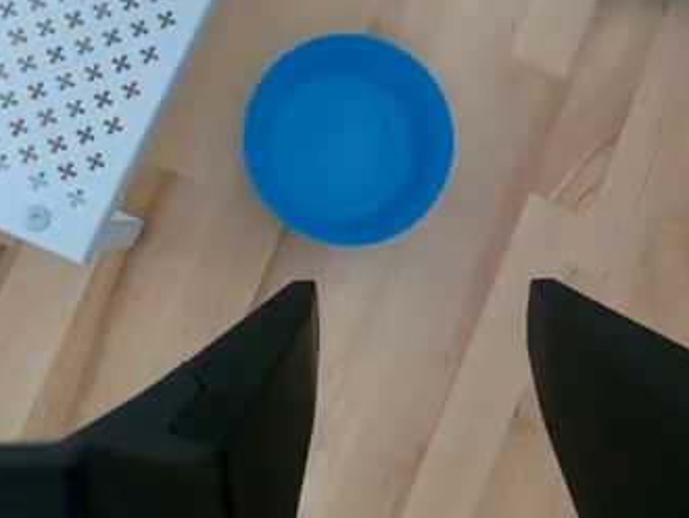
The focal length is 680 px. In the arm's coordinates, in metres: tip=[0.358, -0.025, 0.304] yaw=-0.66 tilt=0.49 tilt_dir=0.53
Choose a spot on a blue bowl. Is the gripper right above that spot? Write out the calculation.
Blue bowl: pixel (349, 120)
Going straight down, the gripper lands at: (287, 283)
Error right in the picture ~ 0.037 m
Error up in the picture ~ 0.101 m
Picture right, in the arm's axes = (cos(yaw), sin(yaw)) = (cos(-0.66), sin(-0.66)) = (0.790, -0.613)
Picture up, in the arm's axes = (-sin(yaw), cos(yaw)) = (0.613, 0.790)
Move = error right * picture right + error up * picture up = 0.037 * (0.790, -0.613) + 0.101 * (0.613, 0.790) = (0.091, 0.057) m
Target = tip + move = (0.358, -0.025) + (0.091, 0.057) = (0.449, 0.032) m
Length of the move = sqrt(0.091**2 + 0.057**2) = 0.107 m
Lined up (within 0.02 m)? 0.107 >= 0.02, so no
